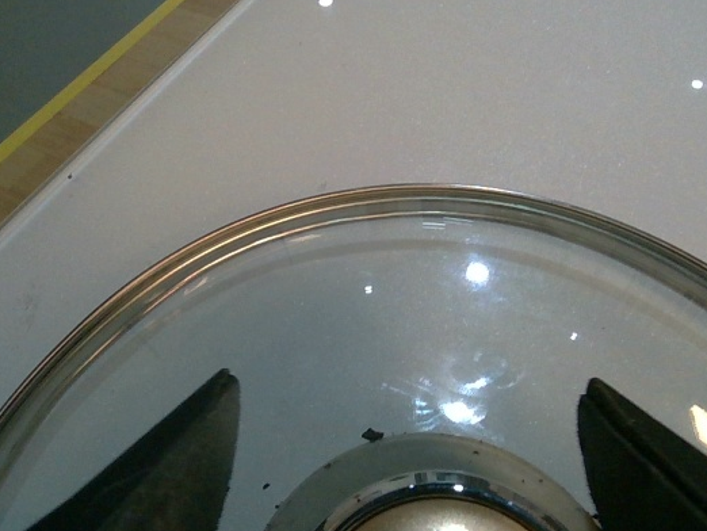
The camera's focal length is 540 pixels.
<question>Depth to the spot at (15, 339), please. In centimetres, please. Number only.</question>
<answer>17.4</answer>
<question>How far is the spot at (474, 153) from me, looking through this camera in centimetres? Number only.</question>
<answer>20.5</answer>
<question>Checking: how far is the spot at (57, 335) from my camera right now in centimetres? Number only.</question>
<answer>17.3</answer>
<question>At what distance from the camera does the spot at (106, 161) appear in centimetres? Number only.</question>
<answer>22.1</answer>
